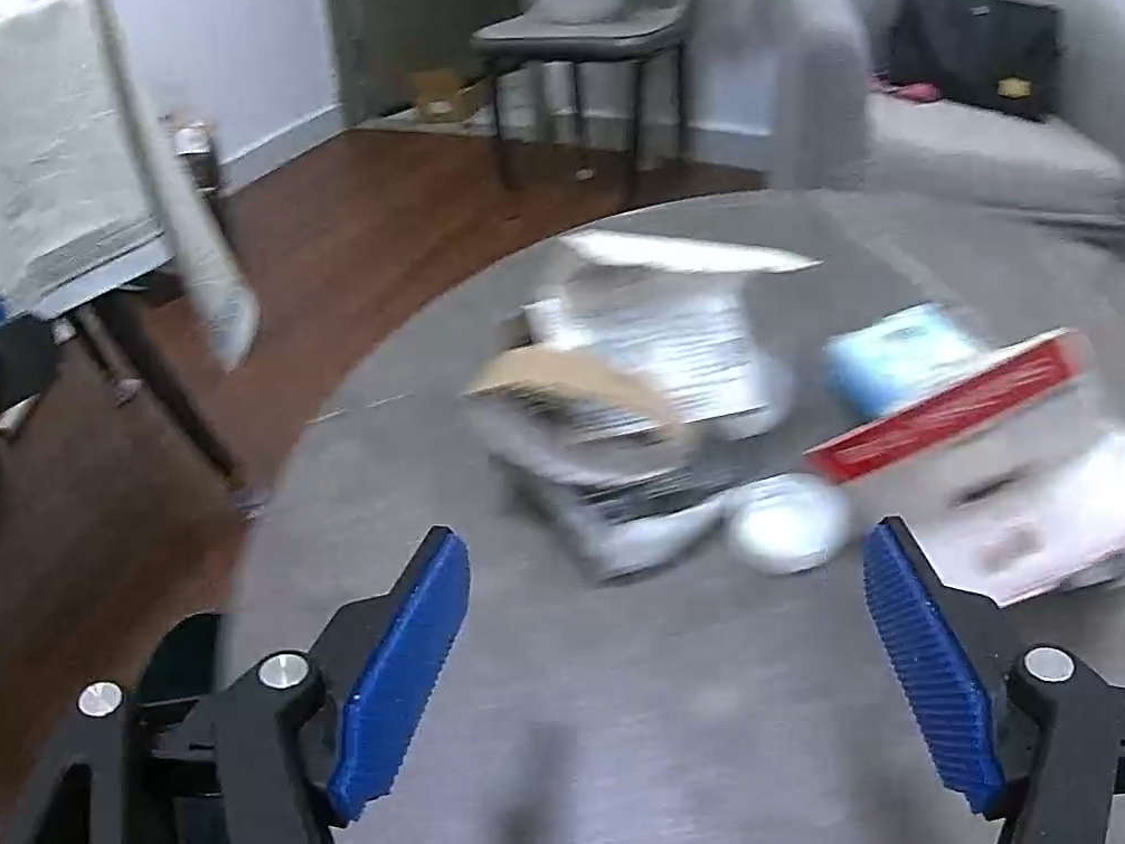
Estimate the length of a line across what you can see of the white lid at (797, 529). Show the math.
Real size ≈ 3.2 cm
Opposite edges: (746, 496), (834, 554)
Apparent size = √((834 - 746)² + (554 - 496)²) = 105 px
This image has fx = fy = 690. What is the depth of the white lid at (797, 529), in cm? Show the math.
Depth = focal length · real size / apparent size = 690 · 3.2 / 105 = 21.0 cm
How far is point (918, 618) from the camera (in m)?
0.09
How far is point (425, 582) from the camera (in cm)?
9.4
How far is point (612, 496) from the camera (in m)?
0.19
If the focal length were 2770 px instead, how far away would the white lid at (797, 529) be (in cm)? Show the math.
Depth = focal length · real size / apparent size = 2770 · 3.2 / 105 = 84.4 cm
